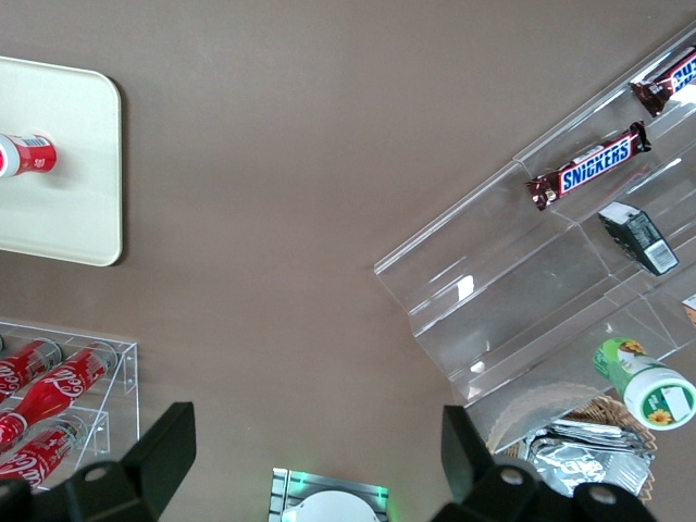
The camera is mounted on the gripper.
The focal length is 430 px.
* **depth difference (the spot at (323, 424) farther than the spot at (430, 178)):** 12.9cm
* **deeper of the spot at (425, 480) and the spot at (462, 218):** the spot at (425, 480)
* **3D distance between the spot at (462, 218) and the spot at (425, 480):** 44.4cm
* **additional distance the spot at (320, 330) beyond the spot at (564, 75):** 11.9cm
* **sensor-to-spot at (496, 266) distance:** 58.4cm
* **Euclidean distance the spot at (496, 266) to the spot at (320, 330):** 26.4cm
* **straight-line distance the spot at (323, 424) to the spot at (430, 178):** 41.6cm
